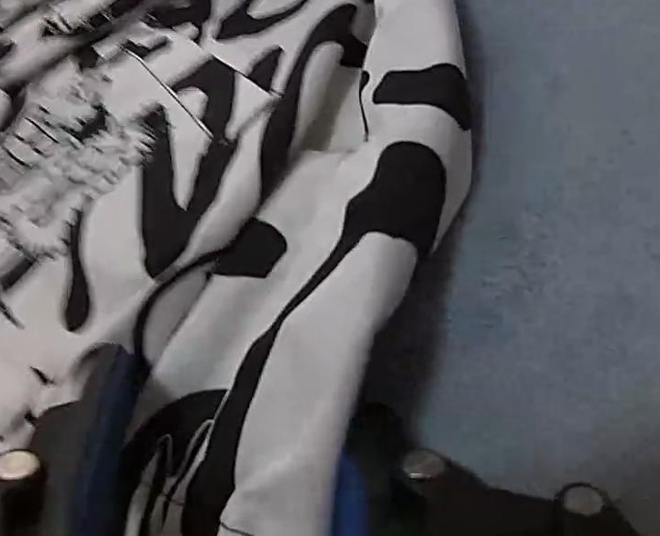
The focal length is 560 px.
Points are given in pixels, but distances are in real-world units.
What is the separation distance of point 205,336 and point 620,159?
11.6 cm

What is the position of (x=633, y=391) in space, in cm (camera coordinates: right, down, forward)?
(6.8, 2.8, 10.8)

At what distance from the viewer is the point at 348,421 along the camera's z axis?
9.4 cm

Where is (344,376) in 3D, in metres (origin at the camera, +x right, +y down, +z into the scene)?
(0.003, 0.019, 0.097)

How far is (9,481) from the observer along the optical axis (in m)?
0.068

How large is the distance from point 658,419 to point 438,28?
0.374ft

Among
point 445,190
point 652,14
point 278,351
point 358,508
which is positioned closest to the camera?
point 358,508

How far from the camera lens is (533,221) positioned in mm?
135

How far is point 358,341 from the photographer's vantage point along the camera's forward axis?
3.96 inches

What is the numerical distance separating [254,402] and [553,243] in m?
0.082

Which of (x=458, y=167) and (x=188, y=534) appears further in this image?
(x=458, y=167)

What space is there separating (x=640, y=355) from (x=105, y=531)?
4.39 inches

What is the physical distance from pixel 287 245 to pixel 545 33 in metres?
0.114

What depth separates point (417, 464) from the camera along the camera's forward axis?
0.277 feet

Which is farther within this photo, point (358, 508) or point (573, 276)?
point (573, 276)

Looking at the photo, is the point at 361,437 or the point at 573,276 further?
the point at 573,276

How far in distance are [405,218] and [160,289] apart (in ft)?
0.199

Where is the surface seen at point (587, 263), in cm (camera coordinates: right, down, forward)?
(6.3, 0.0, 12.6)

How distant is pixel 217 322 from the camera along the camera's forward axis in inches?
4.74

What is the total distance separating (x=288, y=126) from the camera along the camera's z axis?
151 mm

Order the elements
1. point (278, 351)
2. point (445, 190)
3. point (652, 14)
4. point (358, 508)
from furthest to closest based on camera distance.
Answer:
1. point (652, 14)
2. point (445, 190)
3. point (278, 351)
4. point (358, 508)

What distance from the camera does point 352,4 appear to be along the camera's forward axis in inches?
6.73

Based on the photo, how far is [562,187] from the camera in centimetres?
13.7
